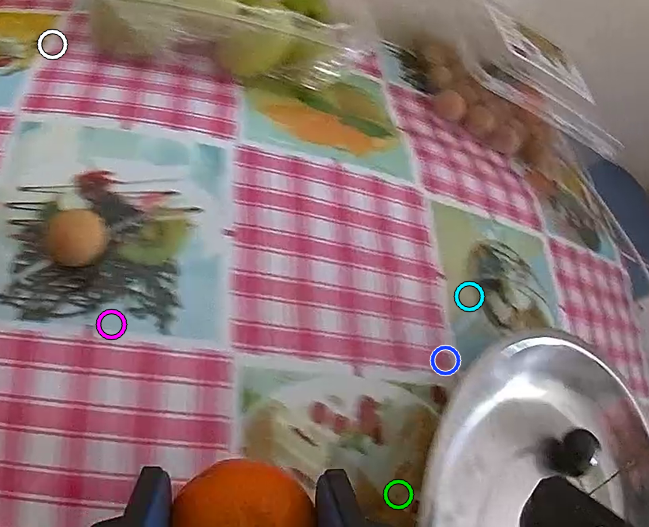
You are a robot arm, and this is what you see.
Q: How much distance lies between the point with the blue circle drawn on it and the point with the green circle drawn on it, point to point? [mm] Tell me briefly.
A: roughly 80 mm
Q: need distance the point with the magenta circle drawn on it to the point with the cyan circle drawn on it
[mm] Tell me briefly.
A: Estimated: 205 mm.
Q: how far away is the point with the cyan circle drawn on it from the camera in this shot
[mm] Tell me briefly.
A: Roughly 291 mm from the viewpoint.
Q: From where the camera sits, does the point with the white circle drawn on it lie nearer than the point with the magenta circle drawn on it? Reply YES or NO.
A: NO
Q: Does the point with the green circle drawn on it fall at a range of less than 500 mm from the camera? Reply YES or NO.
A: YES
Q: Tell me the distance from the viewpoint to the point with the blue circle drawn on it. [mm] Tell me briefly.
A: Close to 258 mm.
